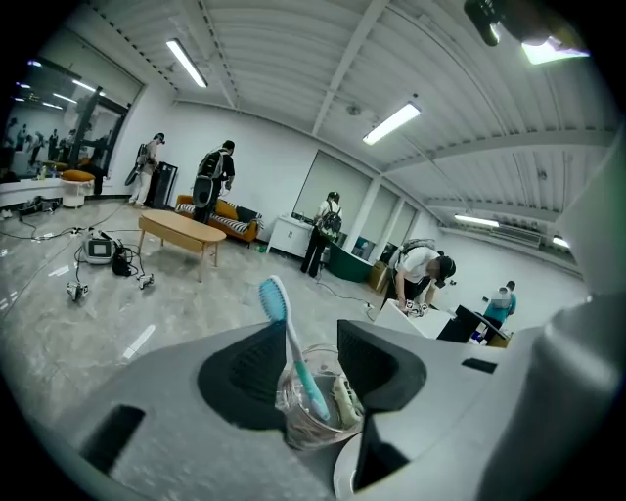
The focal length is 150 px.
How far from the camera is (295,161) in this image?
10.211 ft

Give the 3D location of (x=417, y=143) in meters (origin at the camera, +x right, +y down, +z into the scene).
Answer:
(1.771, -1.830, 1.884)

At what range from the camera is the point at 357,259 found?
320.6 centimetres

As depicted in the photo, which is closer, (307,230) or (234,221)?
(234,221)

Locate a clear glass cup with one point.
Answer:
[311,433]

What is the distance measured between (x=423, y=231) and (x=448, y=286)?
1.908 meters

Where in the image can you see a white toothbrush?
(298,363)

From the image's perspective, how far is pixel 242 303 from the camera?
1301 mm

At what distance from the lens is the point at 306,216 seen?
3.559 meters

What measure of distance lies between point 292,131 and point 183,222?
307.1 cm

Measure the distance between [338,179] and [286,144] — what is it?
4.985 ft

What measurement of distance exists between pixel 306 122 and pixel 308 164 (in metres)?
0.955

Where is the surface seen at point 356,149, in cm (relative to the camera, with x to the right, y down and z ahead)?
(99.9, -235.1, 296.9)

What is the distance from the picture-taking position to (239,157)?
2.789 m

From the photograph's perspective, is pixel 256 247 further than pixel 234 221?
Yes

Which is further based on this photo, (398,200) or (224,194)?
(398,200)

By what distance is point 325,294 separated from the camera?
7.486 ft

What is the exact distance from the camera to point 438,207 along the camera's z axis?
3513 mm

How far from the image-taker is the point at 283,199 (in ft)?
10.799
